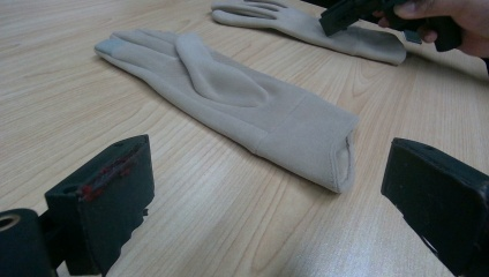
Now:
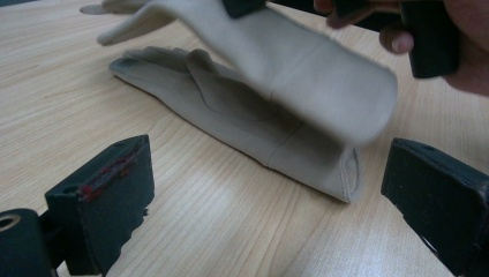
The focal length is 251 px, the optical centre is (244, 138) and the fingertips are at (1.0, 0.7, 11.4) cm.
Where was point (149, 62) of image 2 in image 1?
[137, 45]
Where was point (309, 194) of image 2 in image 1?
[298, 183]
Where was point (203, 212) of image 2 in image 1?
[186, 199]
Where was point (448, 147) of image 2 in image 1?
[442, 139]
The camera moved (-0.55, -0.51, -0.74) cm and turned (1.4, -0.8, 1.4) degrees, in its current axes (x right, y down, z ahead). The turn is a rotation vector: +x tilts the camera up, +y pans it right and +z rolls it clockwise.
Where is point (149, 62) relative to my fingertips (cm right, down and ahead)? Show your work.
In image 1: (137, 45)
Lens distortion: small
Without the rotation = (137, 45) rotated by (-1.4, 0.8, -1.4) degrees = (140, 55)
Disparity in x = 140 - 149 = -9 px, too small to triangulate
Estimated depth ≈ 25.1 cm
Right of the camera = (x - centre x) × depth / focal length = (149 - 244) × 25.1 / 251 = -9.5 cm
Down from the camera = (y - centre y) × depth / focal length = (62 - 138) × 25.1 / 251 = -7.6 cm
From the fingertips = (right, down, depth) - fingertips = (-9.5, -7.6, 25.1) - (1.0, 0.7, 11.4) = (-10.5, -8.3, 13.7) cm
Would closing now pinch that exact spot? no
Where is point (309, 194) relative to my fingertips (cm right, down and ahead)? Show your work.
In image 1: (298, 183)
Lens distortion: small
Without the rotation = (298, 183) rotated by (-1.4, 0.8, -1.4) degrees = (303, 188)
Disparity in x = 303 - 309 = -6 px, too small to triangulate
Estimated depth ≈ 16.2 cm
Right of the camera = (x - centre x) × depth / focal length = (309 - 244) × 16.2 / 251 = 4.2 cm
Down from the camera = (y - centre y) × depth / focal length = (194 - 138) × 16.2 / 251 = 3.6 cm
From the fingertips = (right, down, depth) - fingertips = (4.2, 3.6, 16.2) - (1.0, 0.7, 11.4) = (3.2, 2.9, 4.8) cm
Would closing now pinch that exact spot? no
